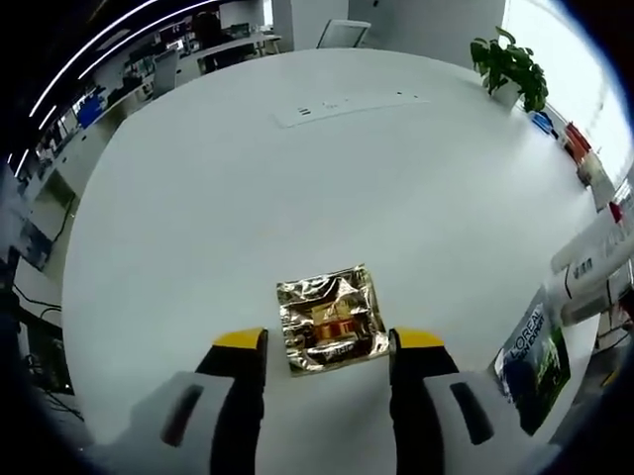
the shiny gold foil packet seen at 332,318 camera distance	0.127 m
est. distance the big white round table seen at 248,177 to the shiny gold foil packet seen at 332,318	0.150 m
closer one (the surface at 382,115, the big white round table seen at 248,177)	The big white round table seen at 248,177
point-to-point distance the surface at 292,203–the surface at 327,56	0.635 m
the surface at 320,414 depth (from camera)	0.095 m
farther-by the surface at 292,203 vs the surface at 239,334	0.082 m
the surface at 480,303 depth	0.126 m
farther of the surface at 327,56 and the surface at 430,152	The surface at 327,56
